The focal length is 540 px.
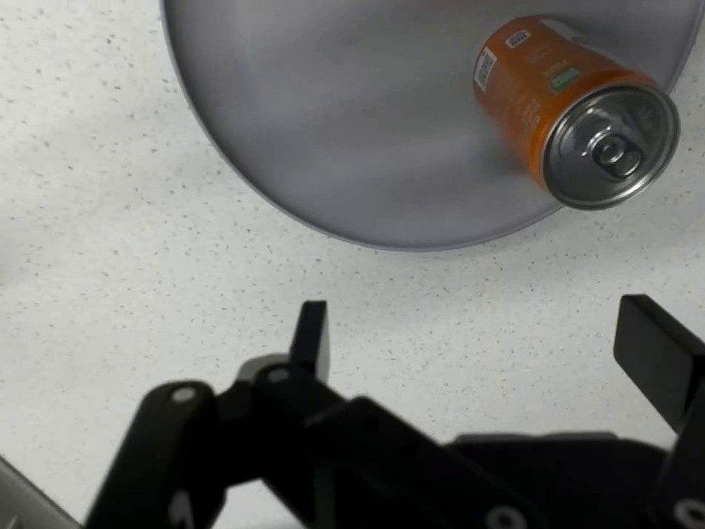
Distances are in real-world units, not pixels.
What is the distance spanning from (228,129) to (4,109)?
122mm

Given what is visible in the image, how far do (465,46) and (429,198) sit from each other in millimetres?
90

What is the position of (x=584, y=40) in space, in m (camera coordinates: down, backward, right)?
(-0.098, -0.230, 0.102)

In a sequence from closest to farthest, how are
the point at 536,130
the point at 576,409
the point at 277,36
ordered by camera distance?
the point at 536,130, the point at 277,36, the point at 576,409

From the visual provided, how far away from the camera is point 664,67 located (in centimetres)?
27.9

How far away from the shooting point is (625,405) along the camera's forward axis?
0.46 m

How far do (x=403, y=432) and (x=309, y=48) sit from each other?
0.24 m

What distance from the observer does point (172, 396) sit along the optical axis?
0.353 feet

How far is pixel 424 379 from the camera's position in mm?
433

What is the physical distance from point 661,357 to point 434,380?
1.016ft

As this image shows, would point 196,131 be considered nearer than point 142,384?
Yes

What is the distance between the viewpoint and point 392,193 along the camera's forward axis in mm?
326

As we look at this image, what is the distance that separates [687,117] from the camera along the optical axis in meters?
0.31

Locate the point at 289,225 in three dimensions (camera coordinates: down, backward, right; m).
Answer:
(-0.025, -0.345, -0.040)

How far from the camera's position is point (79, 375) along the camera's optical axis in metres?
0.42

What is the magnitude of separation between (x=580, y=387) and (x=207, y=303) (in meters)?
0.31

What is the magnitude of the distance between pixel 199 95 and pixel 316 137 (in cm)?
6.6

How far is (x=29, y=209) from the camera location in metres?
0.33

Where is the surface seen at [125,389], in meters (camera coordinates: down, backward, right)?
(0.098, -0.429, -0.178)

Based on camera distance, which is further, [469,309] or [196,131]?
[469,309]

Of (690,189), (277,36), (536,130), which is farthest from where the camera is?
(690,189)

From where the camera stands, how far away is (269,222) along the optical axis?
0.34m

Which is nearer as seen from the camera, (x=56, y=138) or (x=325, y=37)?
(x=325, y=37)
